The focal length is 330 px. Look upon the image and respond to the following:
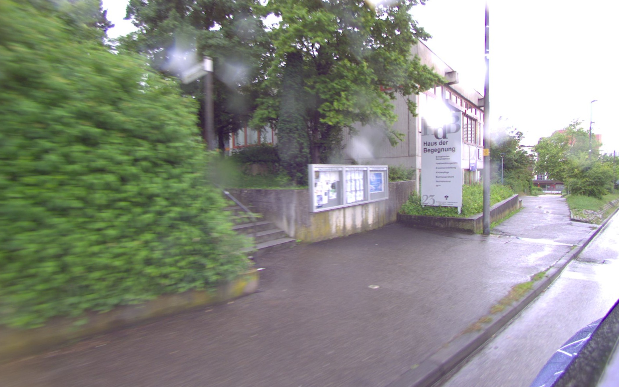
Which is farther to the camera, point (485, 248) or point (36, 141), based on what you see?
point (485, 248)

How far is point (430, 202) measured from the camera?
1144 cm

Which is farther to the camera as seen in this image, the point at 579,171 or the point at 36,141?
the point at 579,171

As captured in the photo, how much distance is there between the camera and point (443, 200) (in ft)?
36.6

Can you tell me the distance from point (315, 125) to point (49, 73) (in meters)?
7.74

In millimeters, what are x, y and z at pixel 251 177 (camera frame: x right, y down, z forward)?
(-1852, -477, 10514)

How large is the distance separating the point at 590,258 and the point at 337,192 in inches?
229

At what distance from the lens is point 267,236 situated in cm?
683

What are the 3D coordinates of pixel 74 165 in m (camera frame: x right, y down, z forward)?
(-2.13, -0.24, 2.94)

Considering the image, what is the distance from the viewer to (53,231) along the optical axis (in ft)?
8.96

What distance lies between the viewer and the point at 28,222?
8.79ft

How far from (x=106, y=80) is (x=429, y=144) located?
10204 millimetres

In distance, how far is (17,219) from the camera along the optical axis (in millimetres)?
2629

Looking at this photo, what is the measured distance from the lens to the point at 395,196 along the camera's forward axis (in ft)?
37.4

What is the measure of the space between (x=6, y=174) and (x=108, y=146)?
0.79 metres

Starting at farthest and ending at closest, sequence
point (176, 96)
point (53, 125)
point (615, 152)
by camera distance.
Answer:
1. point (615, 152)
2. point (176, 96)
3. point (53, 125)

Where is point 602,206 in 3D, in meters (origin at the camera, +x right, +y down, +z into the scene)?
(17.54, 0.72, 19.87)

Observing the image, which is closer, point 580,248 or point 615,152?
point 580,248

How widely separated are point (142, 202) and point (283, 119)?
16.8ft

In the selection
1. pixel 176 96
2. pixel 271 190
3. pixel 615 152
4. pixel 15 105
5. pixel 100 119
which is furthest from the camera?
pixel 615 152

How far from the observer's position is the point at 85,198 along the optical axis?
2.95m

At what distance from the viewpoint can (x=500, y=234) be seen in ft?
32.3

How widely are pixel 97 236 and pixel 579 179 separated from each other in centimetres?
3446
